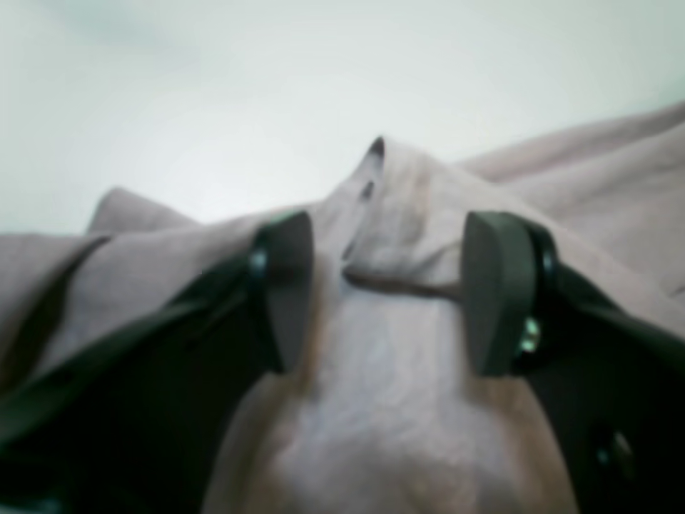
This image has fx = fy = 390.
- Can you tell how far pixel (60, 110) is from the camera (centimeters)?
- 16.3 centimeters
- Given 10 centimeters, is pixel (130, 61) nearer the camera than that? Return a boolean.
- false
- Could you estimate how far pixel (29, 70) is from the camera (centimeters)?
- 16.6 centimeters
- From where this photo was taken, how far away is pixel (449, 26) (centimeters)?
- 18.6 centimeters
